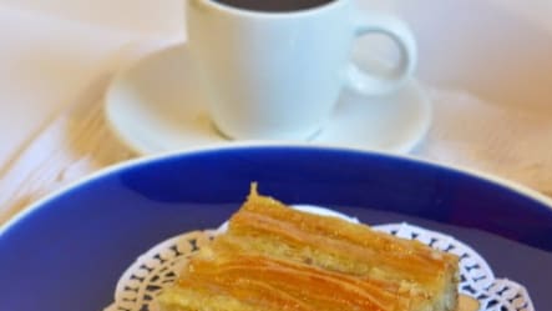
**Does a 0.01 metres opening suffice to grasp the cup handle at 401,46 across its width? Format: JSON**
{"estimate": false}

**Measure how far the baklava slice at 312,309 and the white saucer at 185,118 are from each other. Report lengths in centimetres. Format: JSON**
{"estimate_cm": 16.7}

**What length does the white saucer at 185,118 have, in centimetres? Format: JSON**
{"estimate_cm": 11.3}

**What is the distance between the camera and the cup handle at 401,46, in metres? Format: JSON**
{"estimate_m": 0.650}

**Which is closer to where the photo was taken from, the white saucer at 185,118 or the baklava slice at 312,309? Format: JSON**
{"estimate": "baklava slice"}

